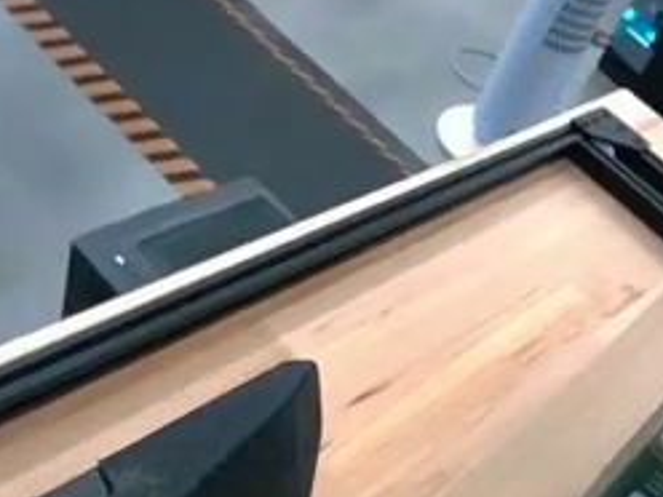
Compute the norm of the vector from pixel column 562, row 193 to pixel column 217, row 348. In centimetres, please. ~35.4 cm
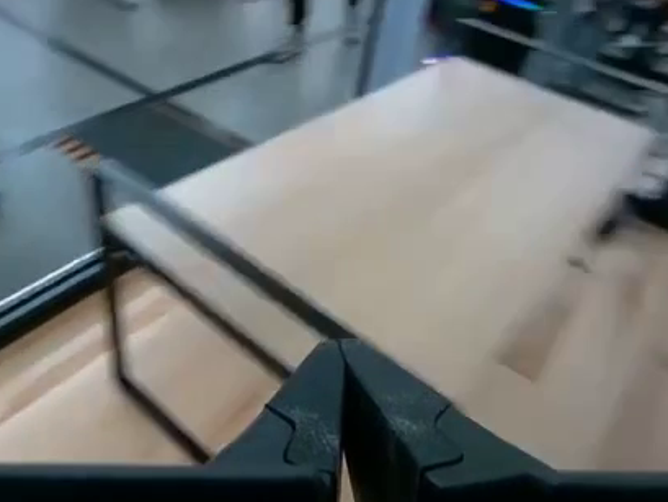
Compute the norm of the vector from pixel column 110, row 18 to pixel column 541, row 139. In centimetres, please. ~325.2 cm
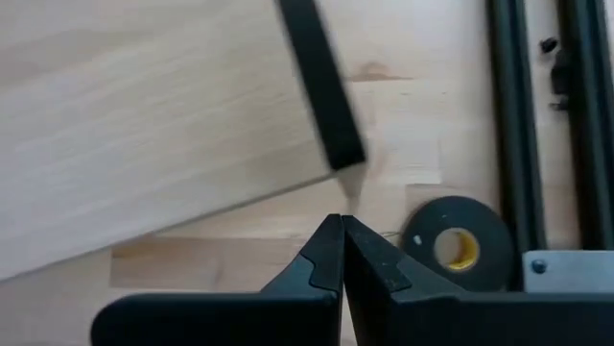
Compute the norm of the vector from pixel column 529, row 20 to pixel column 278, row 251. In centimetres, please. ~28.1 cm
